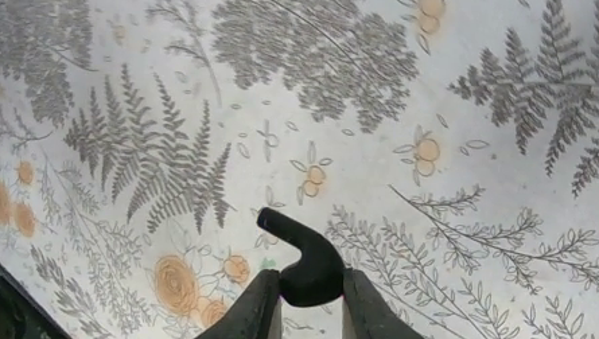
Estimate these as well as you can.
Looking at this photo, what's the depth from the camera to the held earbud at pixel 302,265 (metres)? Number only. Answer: 0.146
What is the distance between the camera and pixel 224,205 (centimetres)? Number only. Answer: 32.9
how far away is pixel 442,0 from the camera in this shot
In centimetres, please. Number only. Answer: 24.0
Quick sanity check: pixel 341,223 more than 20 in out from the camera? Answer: no
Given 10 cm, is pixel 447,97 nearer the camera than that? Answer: no
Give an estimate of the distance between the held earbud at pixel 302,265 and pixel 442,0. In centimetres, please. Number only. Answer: 14.4
